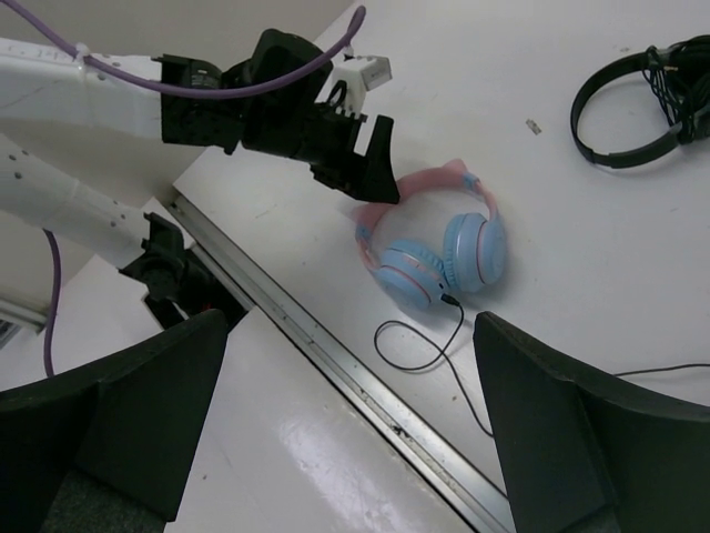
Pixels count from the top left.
Prompt: Looking at this photo, what's the depth of pixel (478, 462)?
Response: 41.7 cm.

Prompt: Compare pixel (519, 89) with pixel (399, 495): which one is closer to the camera?
Response: Pixel (399, 495).

Prompt: how much further back is pixel (140, 179) compared to pixel (301, 474)
Response: 33.4 cm.

Prompt: 30 cm: is pixel (639, 230) farther than that from the camera? Return a boolean.
Response: True

